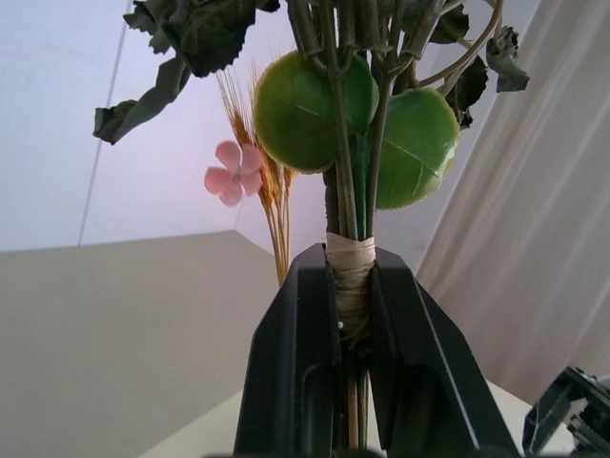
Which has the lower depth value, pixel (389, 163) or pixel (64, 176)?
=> Pixel (389, 163) is the nearer one.
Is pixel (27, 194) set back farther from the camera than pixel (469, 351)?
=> yes
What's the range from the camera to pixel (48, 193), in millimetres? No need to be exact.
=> About 540 mm from the camera.
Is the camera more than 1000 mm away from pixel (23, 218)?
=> no
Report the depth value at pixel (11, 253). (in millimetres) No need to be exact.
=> Roughly 542 mm.
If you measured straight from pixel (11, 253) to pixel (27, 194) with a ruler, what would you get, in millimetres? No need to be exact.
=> Somewhere around 97 mm.
